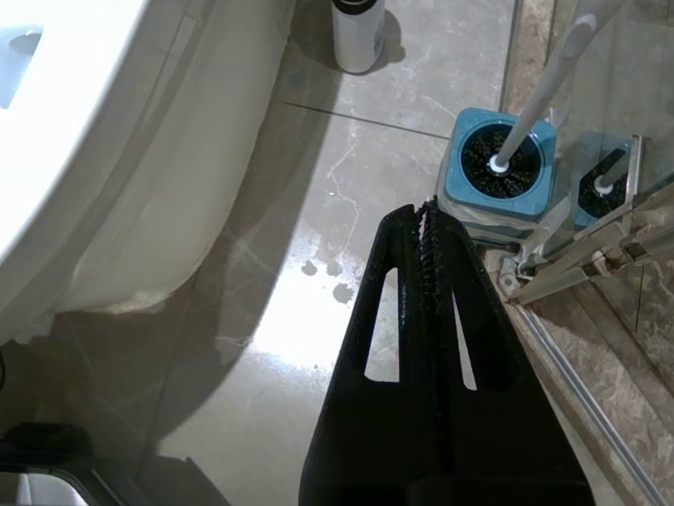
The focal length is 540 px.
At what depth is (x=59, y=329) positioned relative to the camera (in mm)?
668

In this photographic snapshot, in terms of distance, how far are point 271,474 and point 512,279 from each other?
0.359 m

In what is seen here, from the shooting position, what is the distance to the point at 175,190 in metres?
0.549

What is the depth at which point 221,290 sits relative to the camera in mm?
671

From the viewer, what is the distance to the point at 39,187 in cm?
27.6

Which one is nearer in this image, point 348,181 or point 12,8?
point 12,8

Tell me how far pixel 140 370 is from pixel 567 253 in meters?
0.499

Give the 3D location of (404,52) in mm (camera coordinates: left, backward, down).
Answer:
(-91, -733, -276)

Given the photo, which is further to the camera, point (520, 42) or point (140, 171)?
point (520, 42)

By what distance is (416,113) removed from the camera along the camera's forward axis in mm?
716

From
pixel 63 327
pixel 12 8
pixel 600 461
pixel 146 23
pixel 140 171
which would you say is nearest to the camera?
pixel 146 23

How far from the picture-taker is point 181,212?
57.9 centimetres

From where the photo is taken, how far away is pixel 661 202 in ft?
1.003

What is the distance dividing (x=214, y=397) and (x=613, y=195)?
490 mm

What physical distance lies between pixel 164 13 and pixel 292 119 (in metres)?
0.401

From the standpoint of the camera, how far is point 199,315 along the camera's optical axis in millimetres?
666

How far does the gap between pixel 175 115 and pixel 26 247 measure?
16.7 centimetres

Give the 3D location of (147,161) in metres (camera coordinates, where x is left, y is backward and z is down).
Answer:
(0.137, -0.392, -0.066)

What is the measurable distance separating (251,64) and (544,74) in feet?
1.218

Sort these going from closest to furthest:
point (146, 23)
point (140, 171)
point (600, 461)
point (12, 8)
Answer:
point (146, 23) → point (140, 171) → point (12, 8) → point (600, 461)

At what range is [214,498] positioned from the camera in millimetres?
625

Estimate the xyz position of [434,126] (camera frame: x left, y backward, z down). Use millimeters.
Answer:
(-129, -712, -170)

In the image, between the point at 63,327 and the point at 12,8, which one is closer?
the point at 12,8
